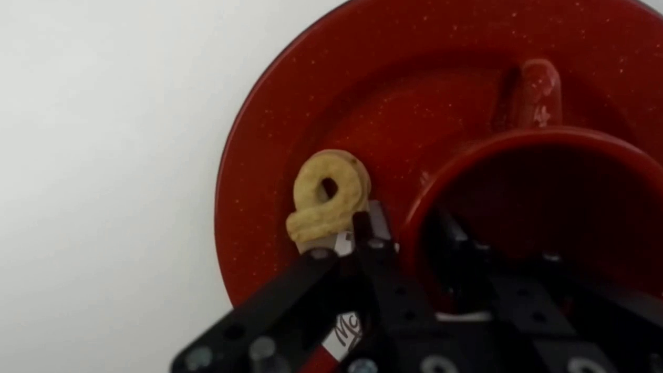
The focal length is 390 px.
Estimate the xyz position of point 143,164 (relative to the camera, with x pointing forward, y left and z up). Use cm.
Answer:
(23.6, 11.5, 1.4)

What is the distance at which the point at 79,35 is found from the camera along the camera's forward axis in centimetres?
22.2

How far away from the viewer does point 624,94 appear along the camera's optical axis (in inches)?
6.94

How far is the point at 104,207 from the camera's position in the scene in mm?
247

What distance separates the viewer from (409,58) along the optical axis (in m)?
0.190

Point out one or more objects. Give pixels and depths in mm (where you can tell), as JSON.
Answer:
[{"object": "plate", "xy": [416, 110], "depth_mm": 203}, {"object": "cup", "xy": [563, 202], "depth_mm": 186}, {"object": "white paper tag", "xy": [345, 330]}]

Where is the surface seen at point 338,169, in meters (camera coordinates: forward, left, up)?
(0.201, -0.004, 0.009)

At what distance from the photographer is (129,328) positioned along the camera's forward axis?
0.883 feet

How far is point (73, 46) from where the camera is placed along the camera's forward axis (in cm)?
22.4

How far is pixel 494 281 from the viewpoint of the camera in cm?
10.2

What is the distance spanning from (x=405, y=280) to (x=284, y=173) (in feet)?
0.398

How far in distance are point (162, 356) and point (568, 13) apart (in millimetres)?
313

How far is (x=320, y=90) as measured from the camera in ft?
0.649

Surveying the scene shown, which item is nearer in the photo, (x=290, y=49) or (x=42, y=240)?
(x=290, y=49)

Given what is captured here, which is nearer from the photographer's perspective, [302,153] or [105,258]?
[302,153]

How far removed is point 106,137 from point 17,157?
66mm

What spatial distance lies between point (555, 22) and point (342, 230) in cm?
14.0

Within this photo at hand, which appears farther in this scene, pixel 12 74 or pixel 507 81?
pixel 12 74
